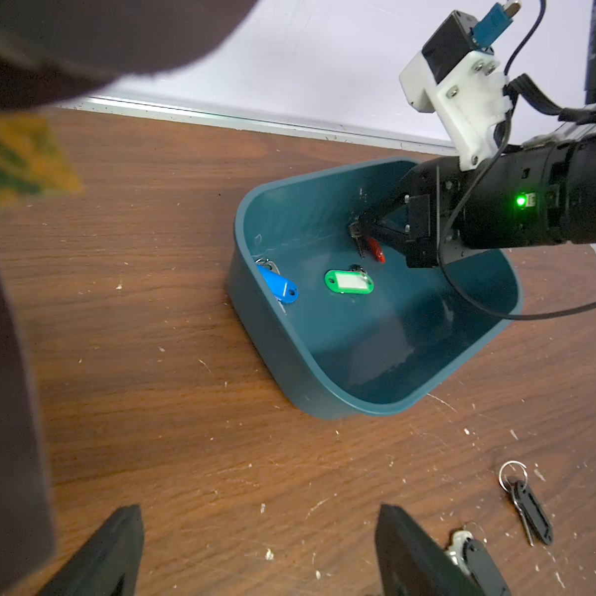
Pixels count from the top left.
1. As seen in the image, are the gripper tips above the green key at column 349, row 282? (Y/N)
N.
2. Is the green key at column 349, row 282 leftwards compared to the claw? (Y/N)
N
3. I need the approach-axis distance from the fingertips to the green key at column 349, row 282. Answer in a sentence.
The along-axis distance from the fingertips to the green key at column 349, row 282 works out to 22.8 centimetres.
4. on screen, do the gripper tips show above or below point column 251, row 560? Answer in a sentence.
The gripper tips appear above point column 251, row 560 in the camera image.
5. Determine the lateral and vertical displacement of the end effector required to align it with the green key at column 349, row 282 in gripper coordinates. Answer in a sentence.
The in-plane displacement from the gripper axis to the green key at column 349, row 282 amounts to 8.9 centimetres right and 2.2 centimetres down.
